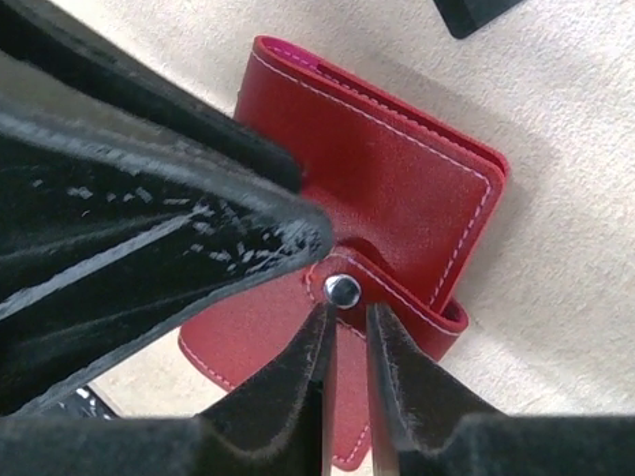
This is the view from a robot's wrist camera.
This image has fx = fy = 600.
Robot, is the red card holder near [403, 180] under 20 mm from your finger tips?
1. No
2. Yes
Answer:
1.
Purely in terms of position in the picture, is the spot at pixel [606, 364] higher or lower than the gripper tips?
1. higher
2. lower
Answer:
2.
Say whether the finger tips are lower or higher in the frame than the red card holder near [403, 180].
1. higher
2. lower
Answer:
2.
